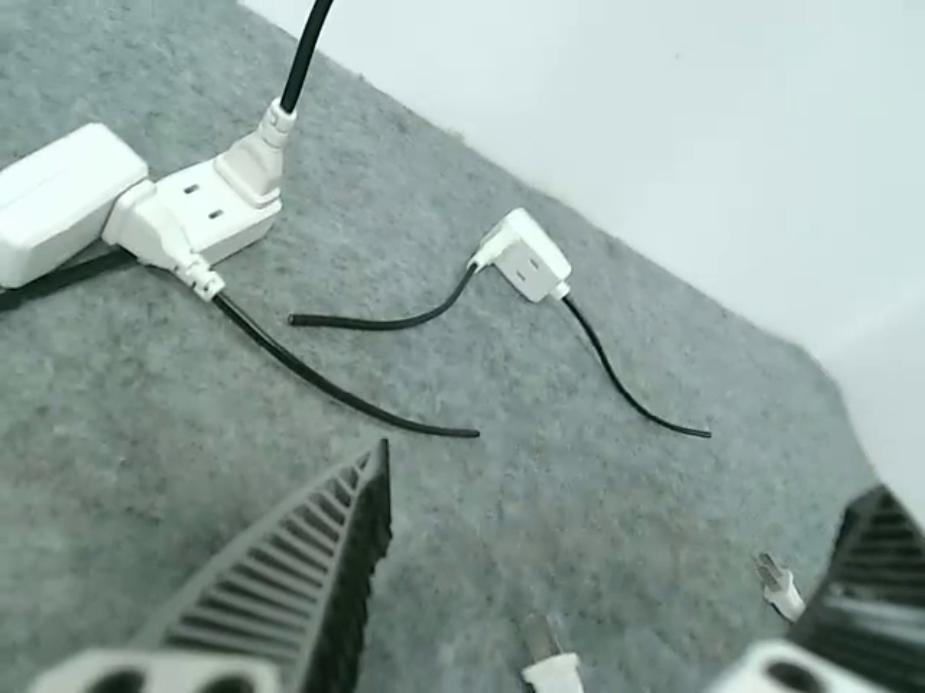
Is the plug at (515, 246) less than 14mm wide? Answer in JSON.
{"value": false}

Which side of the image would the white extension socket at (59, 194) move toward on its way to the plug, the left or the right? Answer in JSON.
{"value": "right"}

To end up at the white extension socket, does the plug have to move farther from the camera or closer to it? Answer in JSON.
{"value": "closer"}

